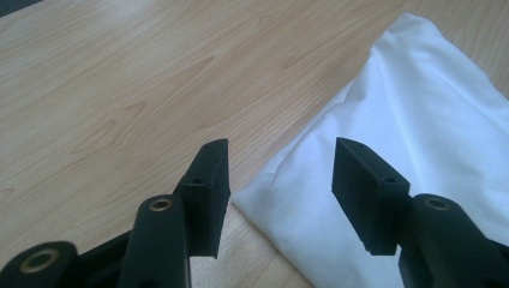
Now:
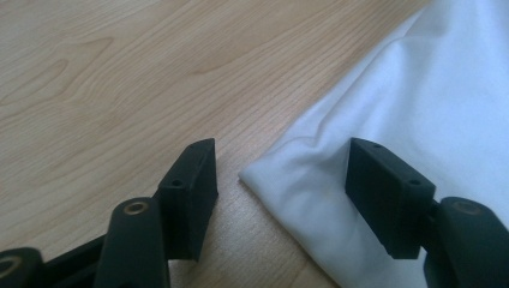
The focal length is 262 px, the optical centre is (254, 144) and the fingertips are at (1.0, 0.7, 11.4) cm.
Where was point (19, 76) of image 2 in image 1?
[84, 132]
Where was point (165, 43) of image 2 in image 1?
[181, 105]
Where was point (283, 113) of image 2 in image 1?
[263, 154]
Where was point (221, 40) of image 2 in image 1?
[220, 101]
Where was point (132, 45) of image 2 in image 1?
[159, 107]
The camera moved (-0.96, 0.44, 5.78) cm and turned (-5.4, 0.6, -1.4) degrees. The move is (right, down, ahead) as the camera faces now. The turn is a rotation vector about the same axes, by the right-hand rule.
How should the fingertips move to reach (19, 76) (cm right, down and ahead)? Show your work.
Match in image 1: (84, 132)
Lens distortion: small
Corrected for the turn = (84, 132) rotated by (5.4, -0.6, 1.4) degrees = (79, 103)
Disparity in x = 79 − 19 = 60 px
Pixels from centre = 79 − 254 = -175 px
Depth = (focal length × move right − pixels from centre × move ahead) ÷ disparity = (262 × (-0.96) − (-175) × 5.78) ÷ 60 = (-251.52 − (-1011.5)) ÷ 60 = 759.98 ÷ 60 = 12.7 cm
Right of the camera ≈ -11.6 cm
Down from the camera ≈ -3.3 cm
From the fingertips = (right, down, depth) − fingertips = (-11.6, -3.3, 12.7) − (1.0, 0.7, 11.4) = (-12.6, -4.0, 1.3) cm
If I closed now, would that point be between the fingertips? no
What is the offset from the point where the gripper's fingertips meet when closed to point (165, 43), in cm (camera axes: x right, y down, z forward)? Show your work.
Match in image 1: (181, 105)
Lens distortion: small
Corrected for the turn = (181, 105) rotated by (5.4, -0.6, 1.4) degrees = (178, 77)
Disparity in y = 77 − 43 = 34 px
Pixels from centre = 77 − 144 = -67 px
Depth = (focal length × move down − pixels from centre × move ahead) ÷ disparity = (262 × 0.44 − (-67) × 5.78) ÷ 34 = (115.28 − (-387.26)) ÷ 34 = 502.54 ÷ 34 = 14.8 cm
Right of the camera = (x − centre x) × depth ÷ focal length = (165 − 254) × 14.8 ÷ 262 = -5.0 cm
Down from the camera = (y − centre y) × depth ÷ focal length = (43 − 144) × 14.8 ÷ 262 = -5.7 cm
From the fingertips = (right, down, depth) − fingertips = (-5.0, -5.7, 14.8) − (1.0, 0.7, 11.4) = (-6.0, -6.4, 3.4) cm
If I closed now, would that point be between the fingertips? no
